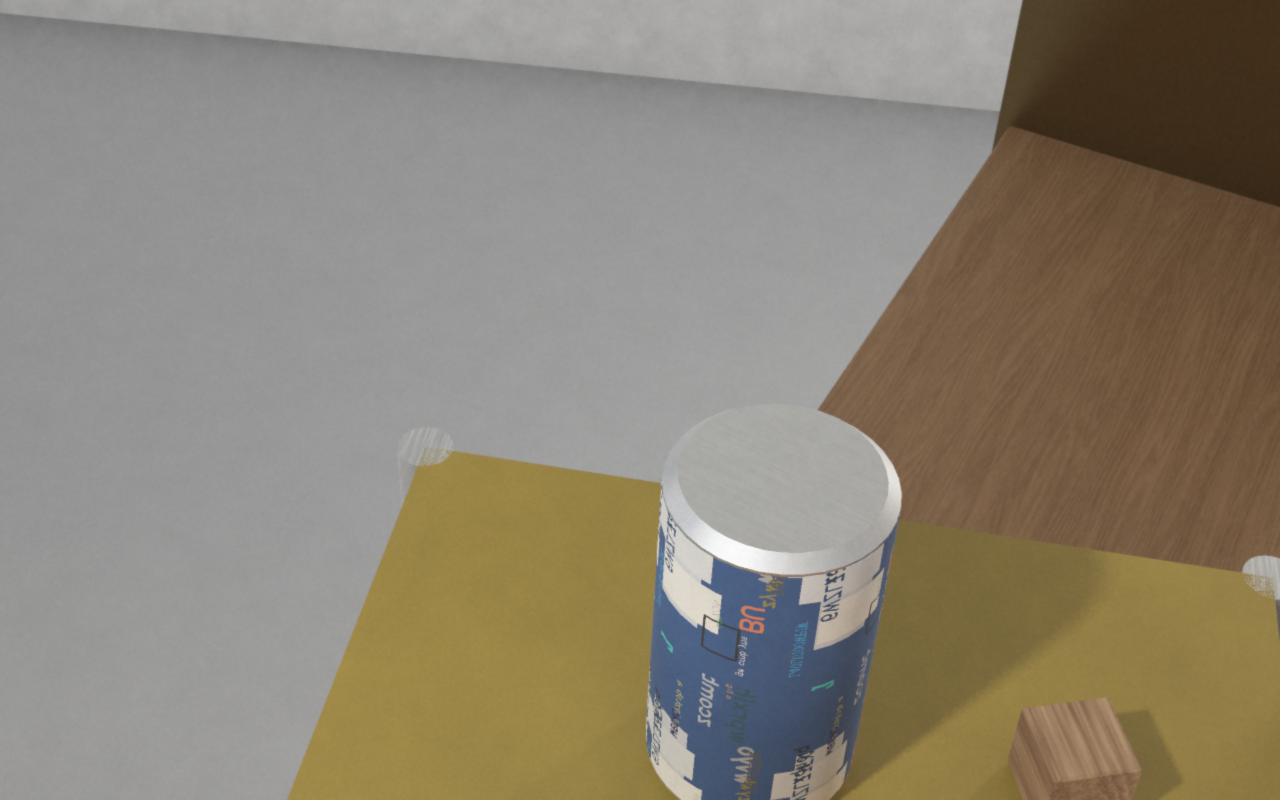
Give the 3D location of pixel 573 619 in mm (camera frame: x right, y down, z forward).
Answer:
(-23, 75, 612)

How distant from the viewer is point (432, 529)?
641mm

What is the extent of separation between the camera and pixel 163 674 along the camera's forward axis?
223.6 cm

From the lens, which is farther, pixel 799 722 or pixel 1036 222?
pixel 1036 222

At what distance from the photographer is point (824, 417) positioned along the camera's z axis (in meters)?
0.511

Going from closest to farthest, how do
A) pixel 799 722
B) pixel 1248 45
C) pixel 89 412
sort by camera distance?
pixel 799 722 < pixel 1248 45 < pixel 89 412

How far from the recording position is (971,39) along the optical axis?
3158 millimetres

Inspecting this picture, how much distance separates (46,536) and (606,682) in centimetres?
196.9

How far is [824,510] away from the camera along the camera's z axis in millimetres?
484

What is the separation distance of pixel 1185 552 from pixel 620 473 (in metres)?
1.408

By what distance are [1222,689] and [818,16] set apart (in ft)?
8.793

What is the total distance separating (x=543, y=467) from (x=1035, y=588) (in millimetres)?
182

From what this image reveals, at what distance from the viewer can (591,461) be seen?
100.11 inches

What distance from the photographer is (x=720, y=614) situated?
48.9 cm

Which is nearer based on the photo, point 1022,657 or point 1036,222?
point 1022,657

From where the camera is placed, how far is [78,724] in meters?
2.175

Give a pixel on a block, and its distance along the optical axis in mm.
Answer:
(1073, 753), 544 mm

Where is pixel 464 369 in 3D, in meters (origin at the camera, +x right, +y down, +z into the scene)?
(-0.261, -0.045, 2.677)
